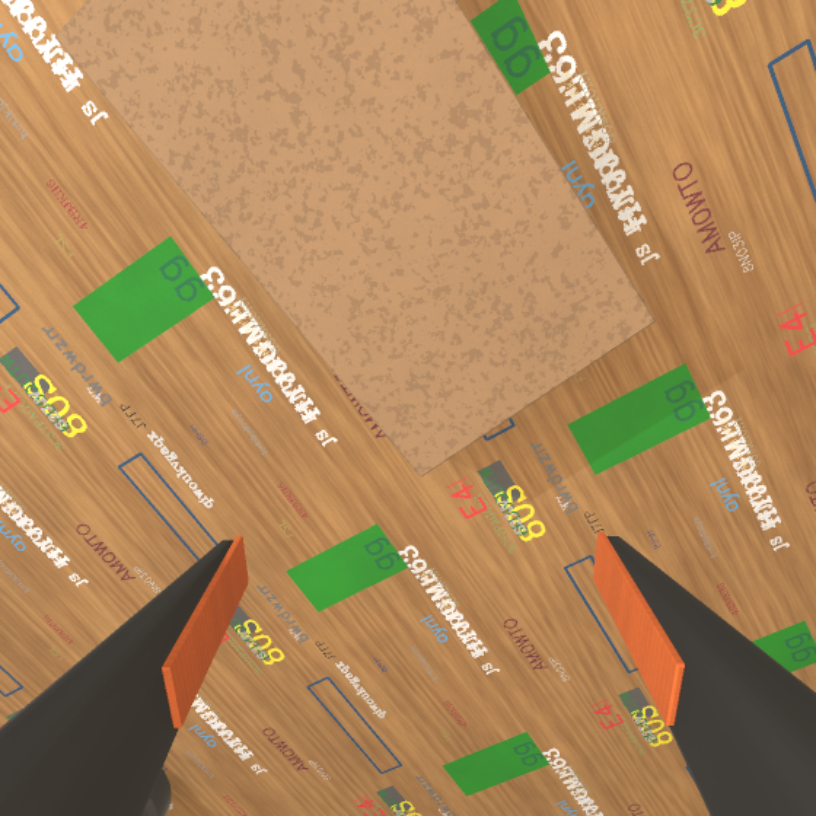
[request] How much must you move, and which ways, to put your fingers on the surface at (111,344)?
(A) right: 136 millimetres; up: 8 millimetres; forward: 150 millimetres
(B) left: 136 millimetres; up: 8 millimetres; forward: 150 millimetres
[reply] B
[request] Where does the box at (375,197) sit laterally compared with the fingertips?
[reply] Left: 14 millimetres.
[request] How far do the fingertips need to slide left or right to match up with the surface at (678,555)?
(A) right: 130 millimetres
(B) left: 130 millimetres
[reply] A
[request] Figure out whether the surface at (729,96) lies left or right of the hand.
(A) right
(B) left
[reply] A
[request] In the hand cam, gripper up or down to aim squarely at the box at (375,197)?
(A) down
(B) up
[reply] B
